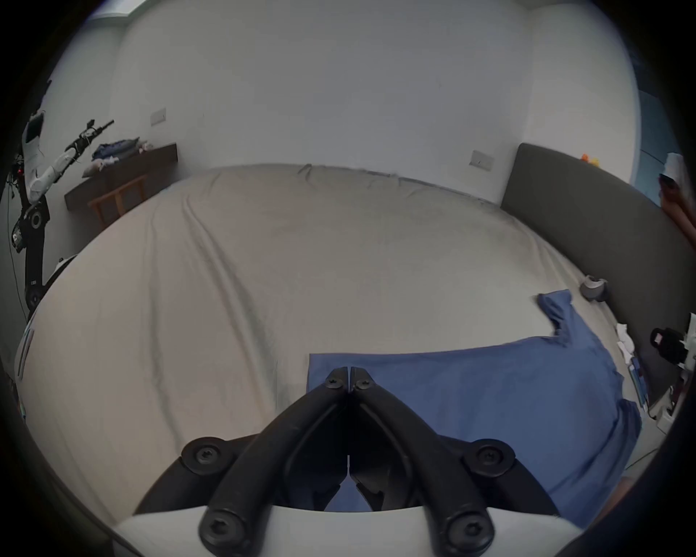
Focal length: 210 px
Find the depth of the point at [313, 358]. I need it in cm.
21.4 cm
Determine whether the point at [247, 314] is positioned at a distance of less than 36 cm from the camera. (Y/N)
Y
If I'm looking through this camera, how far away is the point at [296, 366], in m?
0.206 m
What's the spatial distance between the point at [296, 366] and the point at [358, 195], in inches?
24.4 in
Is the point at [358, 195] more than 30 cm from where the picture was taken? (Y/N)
Y
